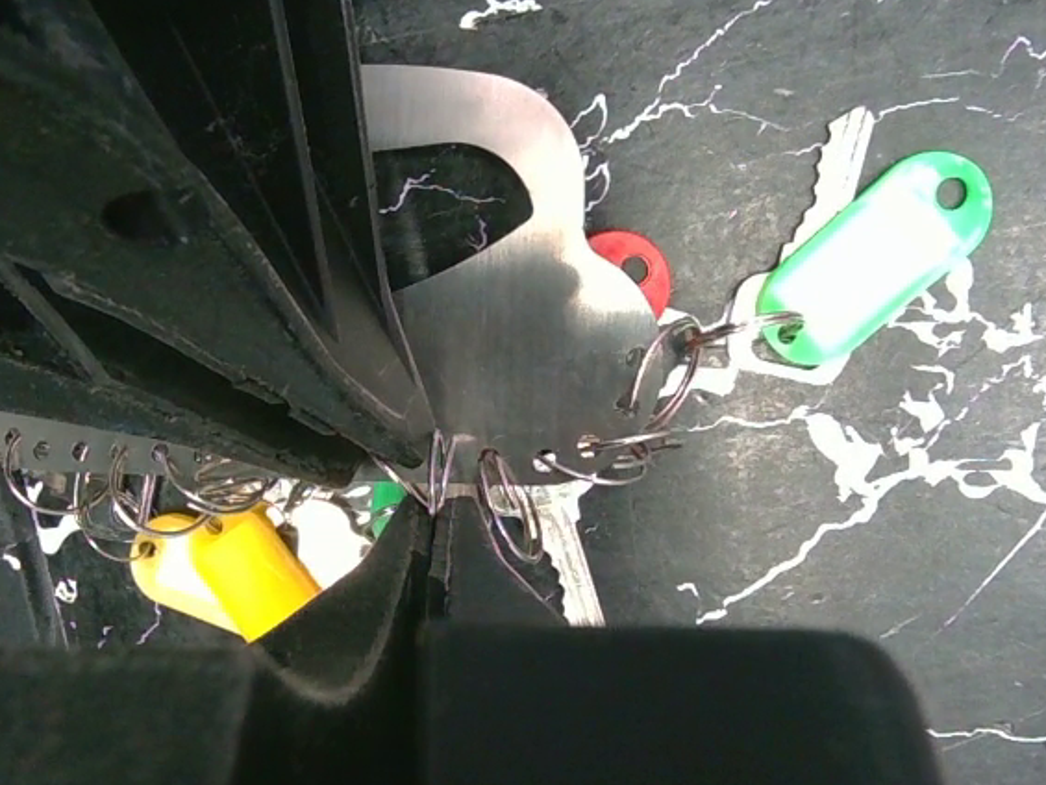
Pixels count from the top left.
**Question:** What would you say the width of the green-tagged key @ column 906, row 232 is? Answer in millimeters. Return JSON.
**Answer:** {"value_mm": 22}

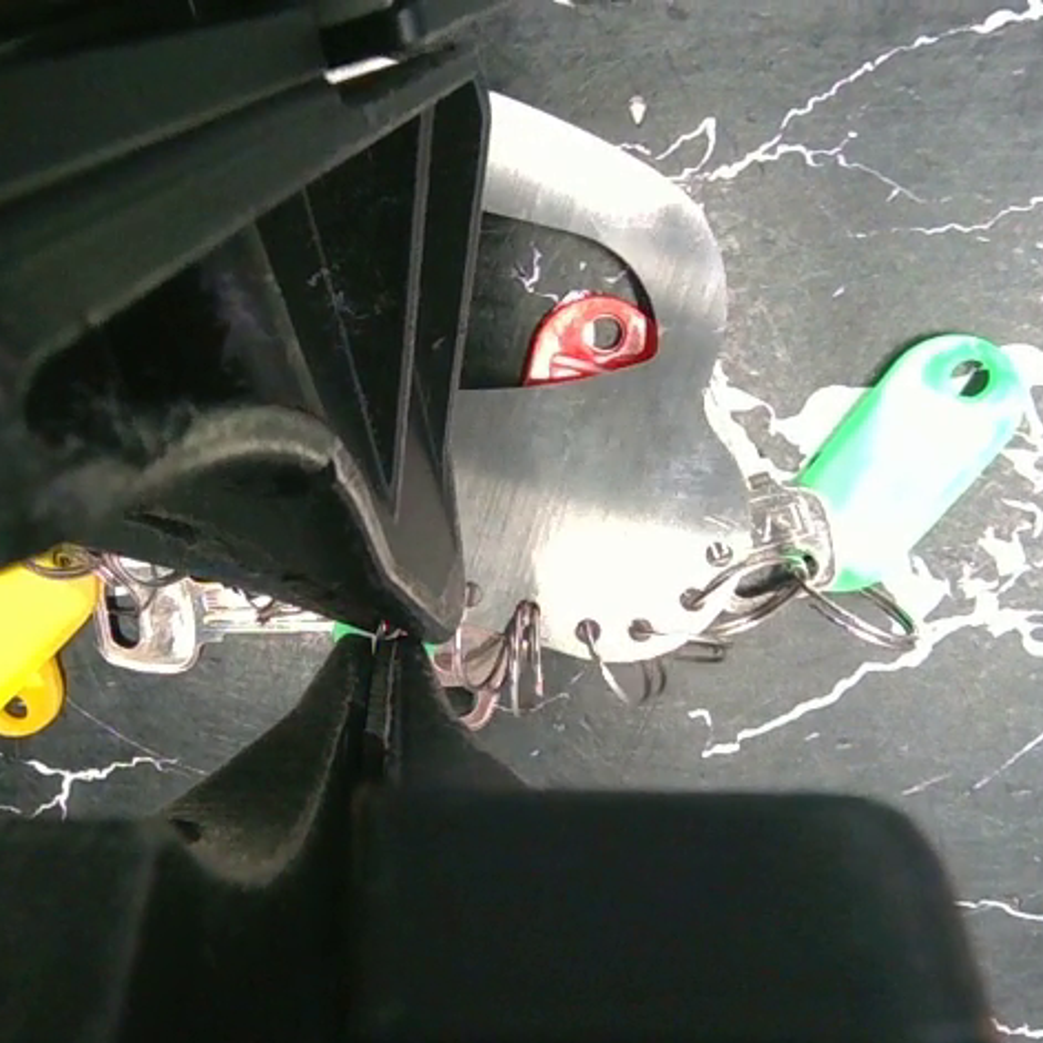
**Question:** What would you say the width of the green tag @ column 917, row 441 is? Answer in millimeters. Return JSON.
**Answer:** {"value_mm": 24}

